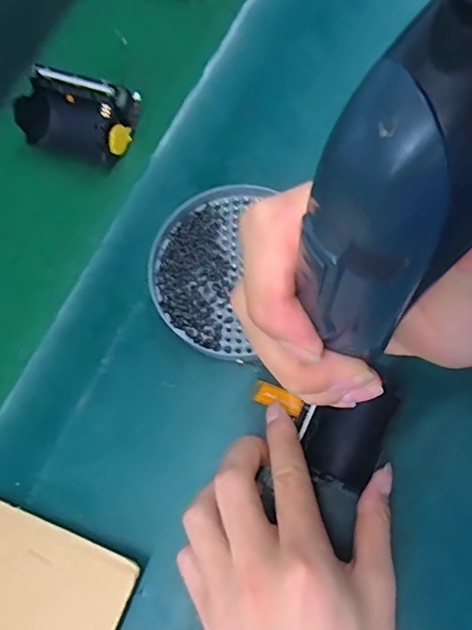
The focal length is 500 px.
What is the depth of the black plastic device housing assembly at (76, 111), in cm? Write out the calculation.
Edge pixels: (14, 101), (134, 136)
Physical size ≈ 9.0 cm
Size in the image = sqrt((134 - 14)^2 + (136 - 101)^2) = 125 px
Depth = focal length * physical size / size in the image = 500 * 9.0 / 125 = 36.0 cm
